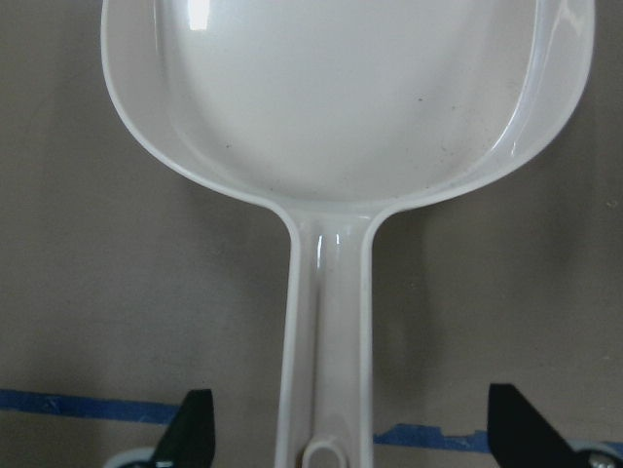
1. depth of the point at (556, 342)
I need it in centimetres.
21.6 cm.
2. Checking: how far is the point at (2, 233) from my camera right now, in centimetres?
24.4 cm.
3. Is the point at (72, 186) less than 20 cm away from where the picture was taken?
No.
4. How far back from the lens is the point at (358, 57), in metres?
0.243 m.
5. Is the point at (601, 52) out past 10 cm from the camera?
Yes.
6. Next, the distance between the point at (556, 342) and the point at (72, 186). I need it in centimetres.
26.0 cm.
